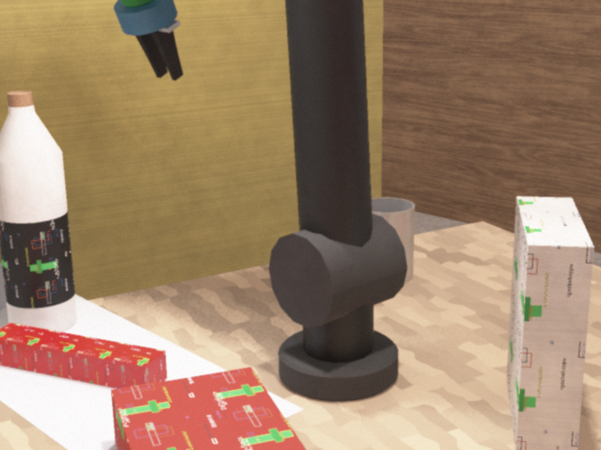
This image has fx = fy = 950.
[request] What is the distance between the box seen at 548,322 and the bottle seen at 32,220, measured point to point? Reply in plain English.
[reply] A straight line from the box seen at 548,322 to the bottle seen at 32,220 would be 0.647 metres long.
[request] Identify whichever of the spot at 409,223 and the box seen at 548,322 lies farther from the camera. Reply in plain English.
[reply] Measured from the camera, the farther of the spot at 409,223 and the box seen at 548,322 is the spot at 409,223.
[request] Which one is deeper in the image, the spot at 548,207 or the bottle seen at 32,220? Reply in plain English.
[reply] In this photo, of the bottle seen at 32,220 and the spot at 548,207, the more distant one is the bottle seen at 32,220.
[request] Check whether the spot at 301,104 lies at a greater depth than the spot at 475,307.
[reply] No.
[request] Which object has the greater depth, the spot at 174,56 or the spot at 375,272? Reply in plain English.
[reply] Of the spot at 174,56 and the spot at 375,272, the one with the larger depth is the spot at 174,56.
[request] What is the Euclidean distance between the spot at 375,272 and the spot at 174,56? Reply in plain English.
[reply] From the spot at 375,272 to the spot at 174,56 it is 0.407 metres.
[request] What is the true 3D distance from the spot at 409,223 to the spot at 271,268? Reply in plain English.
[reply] The segment joining the spot at 409,223 and the spot at 271,268 has a length of 0.358 metres.
